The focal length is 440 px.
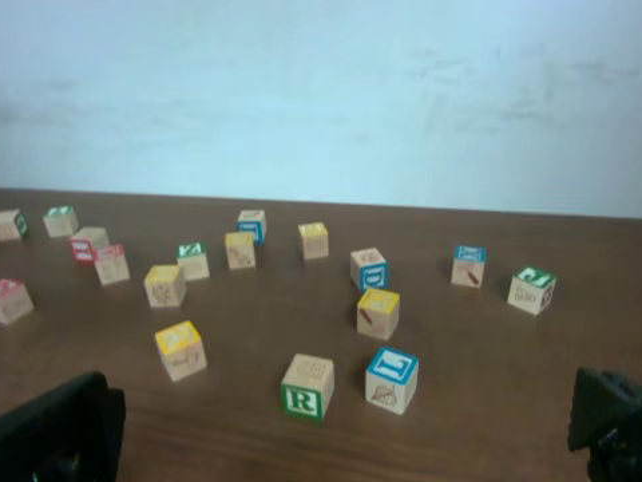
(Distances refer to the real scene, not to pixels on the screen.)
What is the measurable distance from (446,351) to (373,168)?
320mm

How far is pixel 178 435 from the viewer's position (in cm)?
30.7

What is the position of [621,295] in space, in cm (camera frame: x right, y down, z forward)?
(30.2, 5.5, 43.0)

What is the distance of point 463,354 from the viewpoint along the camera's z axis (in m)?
0.368

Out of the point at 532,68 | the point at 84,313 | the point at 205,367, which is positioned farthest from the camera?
the point at 532,68

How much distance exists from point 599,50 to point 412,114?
223 millimetres

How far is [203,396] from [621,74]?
0.569 meters

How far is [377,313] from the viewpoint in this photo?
37.6cm

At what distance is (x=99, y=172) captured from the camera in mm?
716

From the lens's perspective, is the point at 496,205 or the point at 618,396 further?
the point at 496,205

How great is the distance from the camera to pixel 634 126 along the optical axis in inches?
20.65

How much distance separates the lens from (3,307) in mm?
421

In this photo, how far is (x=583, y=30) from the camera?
1.598 ft

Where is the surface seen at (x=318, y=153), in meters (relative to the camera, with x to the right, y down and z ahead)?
(-0.003, -0.126, 0.625)

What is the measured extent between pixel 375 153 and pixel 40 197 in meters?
0.563

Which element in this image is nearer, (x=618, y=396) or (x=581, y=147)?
(x=618, y=396)

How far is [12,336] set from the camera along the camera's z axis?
41.0 centimetres

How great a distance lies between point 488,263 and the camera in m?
0.493

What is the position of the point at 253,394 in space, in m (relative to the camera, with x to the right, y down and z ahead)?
(-0.053, 0.119, 0.339)

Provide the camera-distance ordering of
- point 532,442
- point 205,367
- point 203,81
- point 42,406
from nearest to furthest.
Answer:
point 42,406, point 532,442, point 205,367, point 203,81

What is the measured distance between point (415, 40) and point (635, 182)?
342 mm

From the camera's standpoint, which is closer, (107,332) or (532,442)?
(532,442)

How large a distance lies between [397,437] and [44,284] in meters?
0.419
